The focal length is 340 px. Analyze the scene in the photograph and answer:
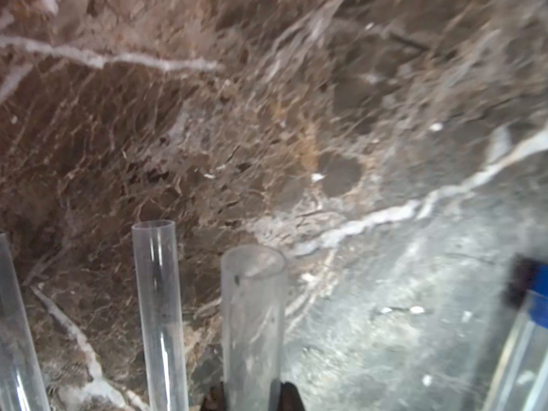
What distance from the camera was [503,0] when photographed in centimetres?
12.7

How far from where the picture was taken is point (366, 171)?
0.427 feet

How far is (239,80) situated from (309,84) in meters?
0.03

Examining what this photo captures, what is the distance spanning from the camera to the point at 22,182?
0.12 metres

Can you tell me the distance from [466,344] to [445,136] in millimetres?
79

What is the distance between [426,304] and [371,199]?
0.152 feet

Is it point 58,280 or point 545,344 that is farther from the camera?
point 545,344

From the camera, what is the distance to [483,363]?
0.476 ft

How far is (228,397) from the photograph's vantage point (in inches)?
3.35

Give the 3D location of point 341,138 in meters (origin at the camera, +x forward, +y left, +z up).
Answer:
(0.128, -0.024, 0.023)

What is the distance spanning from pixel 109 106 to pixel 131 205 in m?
0.04

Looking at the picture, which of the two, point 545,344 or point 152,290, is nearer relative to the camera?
point 152,290

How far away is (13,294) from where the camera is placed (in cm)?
12.1

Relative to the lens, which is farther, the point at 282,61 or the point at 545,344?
the point at 545,344

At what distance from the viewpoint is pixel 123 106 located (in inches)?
4.67

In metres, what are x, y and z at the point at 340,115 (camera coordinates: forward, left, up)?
(0.127, -0.024, 0.031)

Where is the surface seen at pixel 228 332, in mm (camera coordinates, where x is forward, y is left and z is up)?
(132, 19, -48)

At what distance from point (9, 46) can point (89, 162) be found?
1.81 inches

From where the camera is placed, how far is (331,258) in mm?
133

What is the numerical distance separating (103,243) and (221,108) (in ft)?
0.22

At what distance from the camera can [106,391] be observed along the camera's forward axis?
132mm
